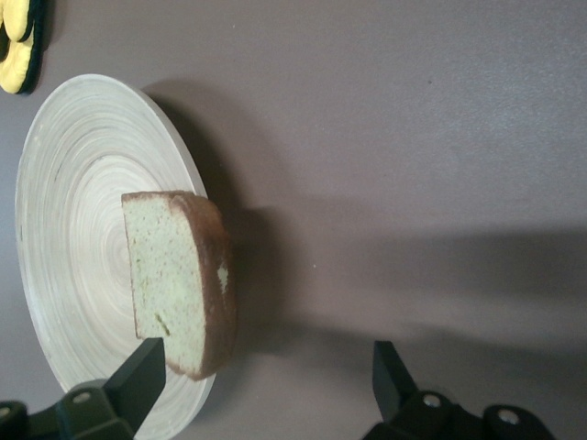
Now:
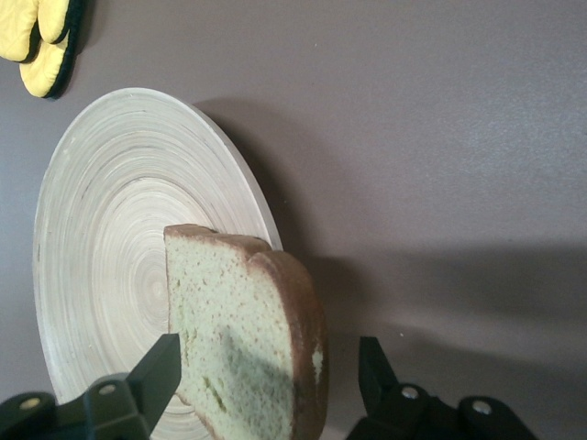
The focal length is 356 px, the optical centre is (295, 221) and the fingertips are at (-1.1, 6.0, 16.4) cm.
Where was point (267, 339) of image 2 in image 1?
[186, 263]
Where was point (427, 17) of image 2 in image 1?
out of view
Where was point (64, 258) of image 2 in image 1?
[44, 236]
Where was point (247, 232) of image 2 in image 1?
[182, 188]
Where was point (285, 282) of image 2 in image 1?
[194, 215]
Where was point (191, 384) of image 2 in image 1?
[148, 324]
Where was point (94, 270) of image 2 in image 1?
[71, 245]
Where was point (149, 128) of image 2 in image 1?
[103, 110]
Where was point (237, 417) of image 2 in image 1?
[176, 336]
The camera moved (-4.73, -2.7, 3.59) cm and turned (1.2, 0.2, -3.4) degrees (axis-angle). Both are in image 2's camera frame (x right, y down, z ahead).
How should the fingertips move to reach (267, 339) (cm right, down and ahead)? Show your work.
In image 1: (186, 263)
Lens distortion: small
Corrected for the turn = (186, 263) rotated by (-1.2, -0.2, 3.4) degrees = (182, 264)
Shift in x = 182 - 267 = -85 px
Pixels from centre = 182 - 295 = -113 px
Depth = (focal length * move right - pixels from centre * move ahead) / shift = (356 * (-4.73) - (-113) * 3.59) / (-85) = (-1683.88 - (-405.67)) / (-85) = -1278.21 / (-85) = 15.0 cm
Right of the camera = (x - centre x) * depth / focal length = (267 - 295) * 15.0 / 356 = -1.2 cm
Down from the camera = (y - centre y) * depth / focal length = (339 - 221) * 15.0 / 356 = 5.0 cm
Offset = (right, down, depth) - fingertips = (-1.2, 5.0, 15.0) - (-1.1, 6.0, 16.4) = (-0.1, -1.0, -1.4) cm
Between the fingers? maybe
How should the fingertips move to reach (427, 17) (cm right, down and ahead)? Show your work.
In image 1: out of view, so can't triangulate
Estimated depth ≈ 17.1 cm
Right of the camera = (x - centre x) * depth / focal length = (427 - 295) * 17.1 / 356 = 6.3 cm
Down from the camera = (y - centre y) * depth / focal length = (17 - 221) * 17.1 / 356 = -9.8 cm
Offset = (right, down, depth) - fingertips = (6.3, -9.8, 17.1) - (-1.1, 6.0, 16.4) = (7.4, -15.8, 0.7) cm
Between the fingers? no
